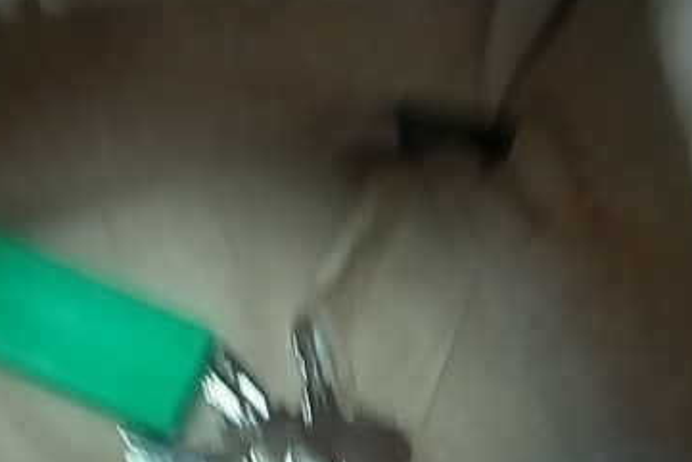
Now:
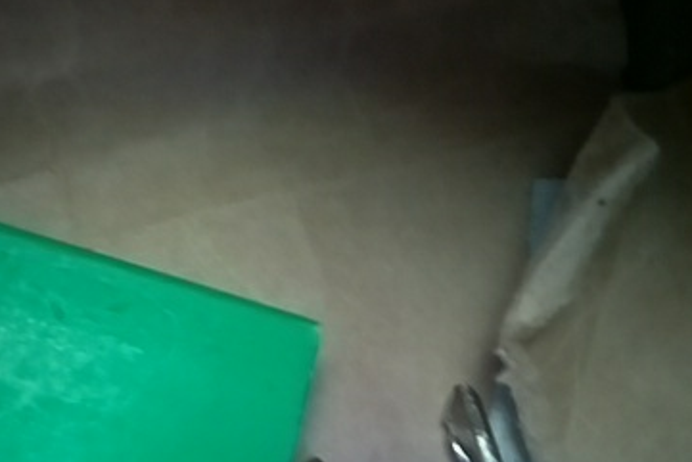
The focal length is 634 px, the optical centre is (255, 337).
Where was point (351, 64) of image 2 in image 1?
[249, 155]
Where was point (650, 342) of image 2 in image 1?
[399, 294]
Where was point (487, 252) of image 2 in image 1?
[319, 250]
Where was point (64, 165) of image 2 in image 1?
[108, 217]
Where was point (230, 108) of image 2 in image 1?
[187, 183]
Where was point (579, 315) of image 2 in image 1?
[360, 282]
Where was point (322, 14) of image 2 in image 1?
[232, 133]
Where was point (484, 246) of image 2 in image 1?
[317, 247]
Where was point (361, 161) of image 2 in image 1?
[254, 206]
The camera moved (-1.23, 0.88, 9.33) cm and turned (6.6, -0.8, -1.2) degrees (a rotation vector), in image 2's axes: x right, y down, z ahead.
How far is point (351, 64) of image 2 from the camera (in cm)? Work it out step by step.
Same point in image 1: (249, 155)
Lens distortion: small
Corrected for the turn = (249, 155) rotated by (-6.6, 0.8, 1.2) degrees = (261, 232)
Disparity in y = 232 - 64 = 168 px
Pixels from centre = 232 - 337 = -105 px
Depth = (focal length · move down - pixels from centre · move ahead) / disparity = (634 · 0.88 - (-105) · 9.33) / 168 = (557.92 - (-979.65)) / 168 = 1537.57 / 168 = 9.2 cm
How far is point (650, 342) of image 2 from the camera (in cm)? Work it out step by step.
Same point in image 1: (399, 294)
Lens distortion: too large to triangulate
Estimated depth ≈ 8.7 cm
